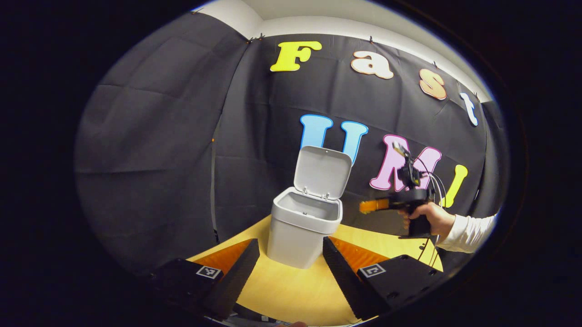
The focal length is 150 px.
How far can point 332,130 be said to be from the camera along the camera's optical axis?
26.12 inches

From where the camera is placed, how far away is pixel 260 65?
2.231ft

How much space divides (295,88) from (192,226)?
1.101 meters

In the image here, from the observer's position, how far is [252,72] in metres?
0.689

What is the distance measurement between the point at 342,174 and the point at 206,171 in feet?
2.323

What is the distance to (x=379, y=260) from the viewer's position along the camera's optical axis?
0.253 ft

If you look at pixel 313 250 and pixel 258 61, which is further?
pixel 258 61

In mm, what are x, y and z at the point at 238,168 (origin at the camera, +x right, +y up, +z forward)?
(-312, -13, 829)

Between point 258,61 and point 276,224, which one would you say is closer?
point 276,224

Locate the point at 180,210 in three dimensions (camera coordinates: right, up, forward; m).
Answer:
(-0.614, -0.280, 0.607)

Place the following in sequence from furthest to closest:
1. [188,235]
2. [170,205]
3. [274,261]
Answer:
[188,235], [170,205], [274,261]

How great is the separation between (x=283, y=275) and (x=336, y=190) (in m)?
0.434

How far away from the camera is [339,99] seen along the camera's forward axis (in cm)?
61.5

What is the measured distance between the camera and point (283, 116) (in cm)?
72.7

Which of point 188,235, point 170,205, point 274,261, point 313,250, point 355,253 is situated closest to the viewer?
point 355,253

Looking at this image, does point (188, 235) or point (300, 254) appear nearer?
point (300, 254)

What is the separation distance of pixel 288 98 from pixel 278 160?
0.390m

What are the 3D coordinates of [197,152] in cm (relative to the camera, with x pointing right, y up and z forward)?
(-49.0, 8.1, 65.2)

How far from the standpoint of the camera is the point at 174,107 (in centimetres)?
45.2

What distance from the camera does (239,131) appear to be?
76.8cm

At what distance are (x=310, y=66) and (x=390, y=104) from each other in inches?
18.60

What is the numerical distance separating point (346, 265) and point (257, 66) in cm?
102.0

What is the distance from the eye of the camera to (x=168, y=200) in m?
0.528
